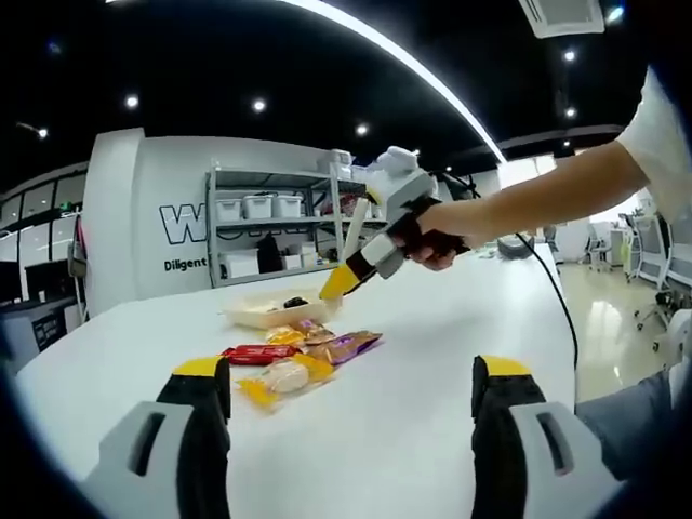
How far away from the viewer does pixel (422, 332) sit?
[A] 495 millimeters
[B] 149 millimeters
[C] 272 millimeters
C
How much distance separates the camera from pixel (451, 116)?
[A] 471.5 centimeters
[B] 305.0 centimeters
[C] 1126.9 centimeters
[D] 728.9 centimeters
B
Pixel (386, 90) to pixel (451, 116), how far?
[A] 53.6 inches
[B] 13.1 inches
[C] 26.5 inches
A
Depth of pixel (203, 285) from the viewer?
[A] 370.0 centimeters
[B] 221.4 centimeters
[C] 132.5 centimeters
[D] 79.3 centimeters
B
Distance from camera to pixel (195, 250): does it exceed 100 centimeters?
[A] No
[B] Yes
B
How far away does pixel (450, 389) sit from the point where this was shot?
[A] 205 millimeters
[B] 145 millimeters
B
